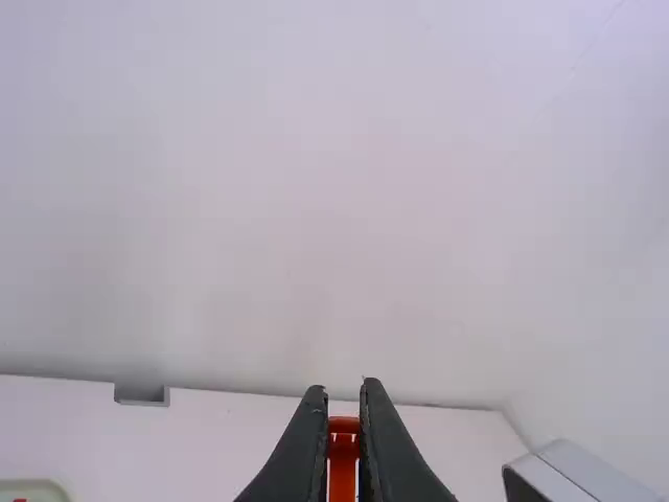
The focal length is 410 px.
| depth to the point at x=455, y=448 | 76.5 centimetres |
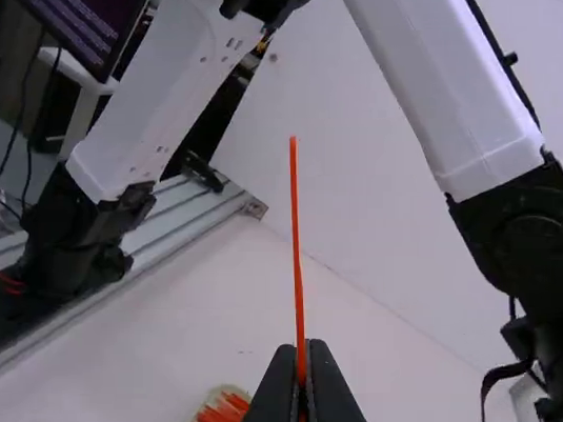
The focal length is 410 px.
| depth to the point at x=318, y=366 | 7.7 centimetres |
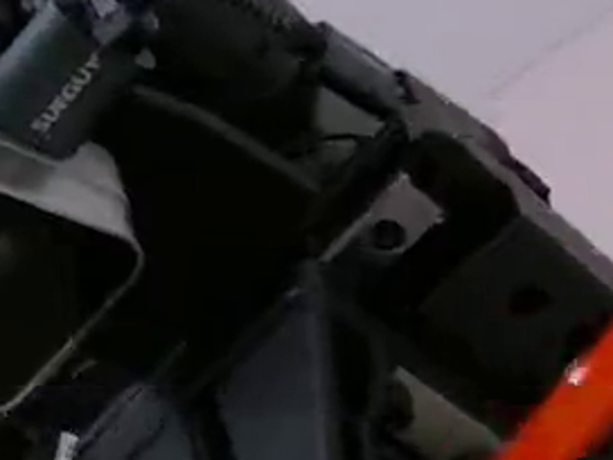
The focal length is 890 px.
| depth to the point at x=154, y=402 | 15.5 centimetres |
